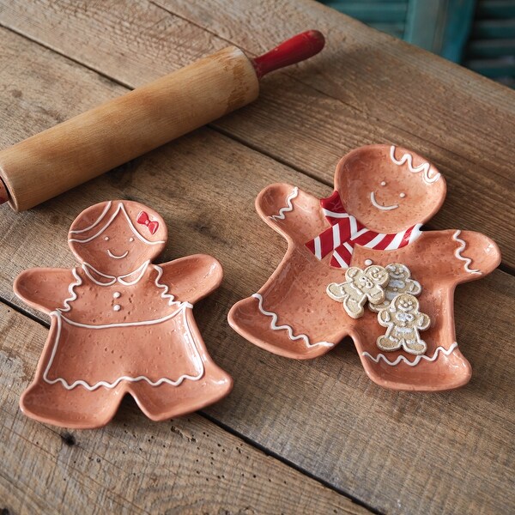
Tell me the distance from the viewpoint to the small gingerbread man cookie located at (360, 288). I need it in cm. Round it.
89 cm
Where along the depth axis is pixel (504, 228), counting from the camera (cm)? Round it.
96 cm
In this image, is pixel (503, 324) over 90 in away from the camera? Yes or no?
no
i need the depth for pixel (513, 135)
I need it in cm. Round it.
102 cm
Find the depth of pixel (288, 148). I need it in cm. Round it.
101 cm
